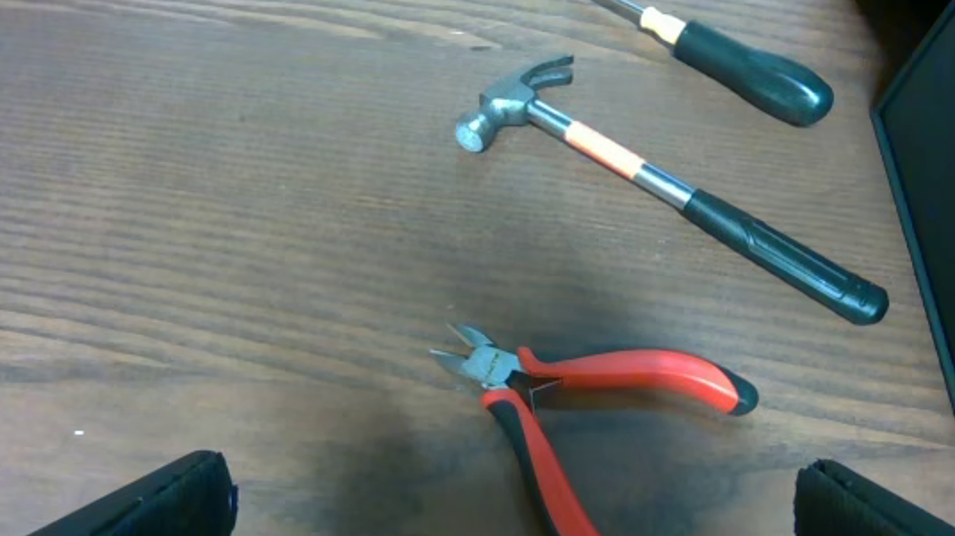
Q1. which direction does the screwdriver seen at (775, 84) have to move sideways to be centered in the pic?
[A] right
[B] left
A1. B

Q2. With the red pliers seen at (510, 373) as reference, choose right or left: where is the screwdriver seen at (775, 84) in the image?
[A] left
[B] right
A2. B

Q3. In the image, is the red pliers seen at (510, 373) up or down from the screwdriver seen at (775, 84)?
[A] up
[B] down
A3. B

